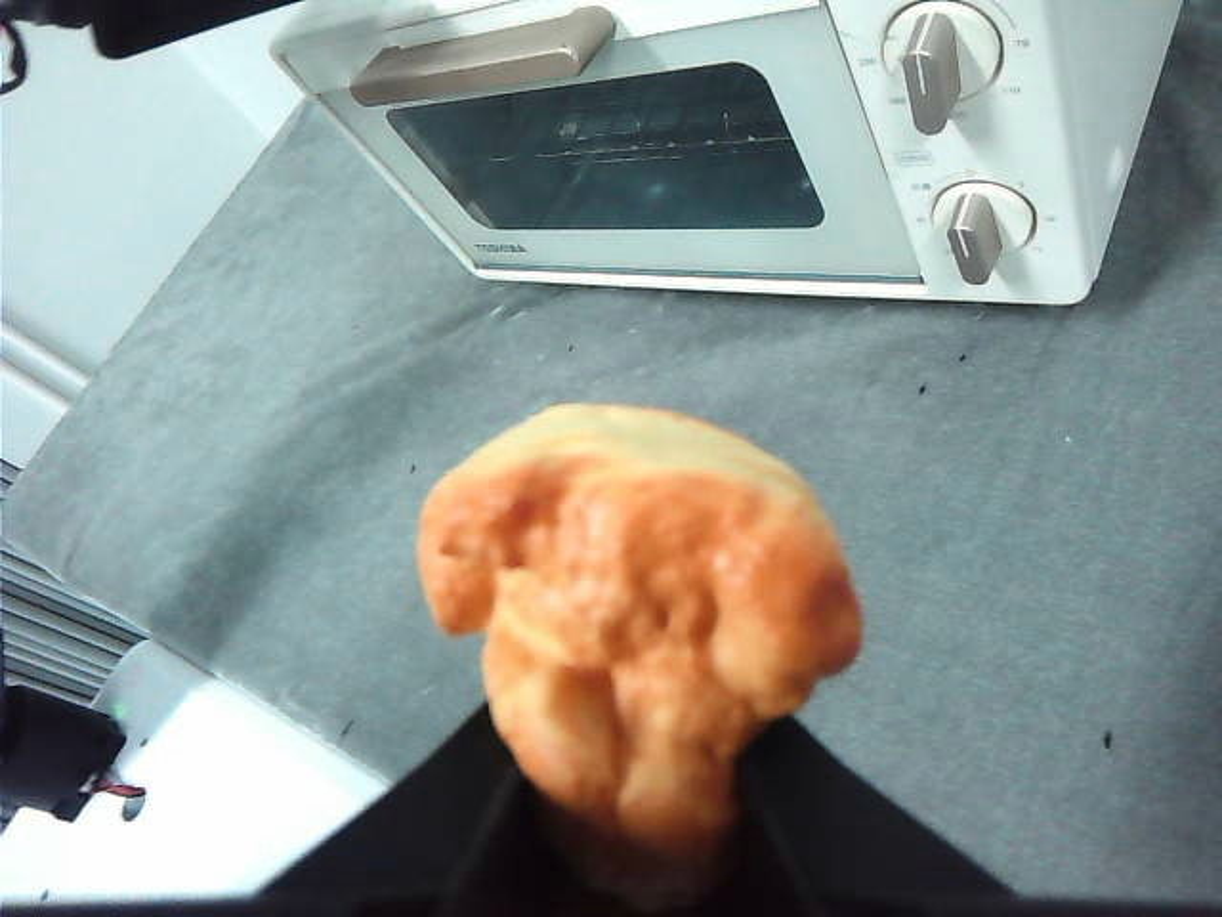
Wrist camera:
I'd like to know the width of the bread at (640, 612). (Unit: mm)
39 millimetres
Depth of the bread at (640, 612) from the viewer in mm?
81 millimetres
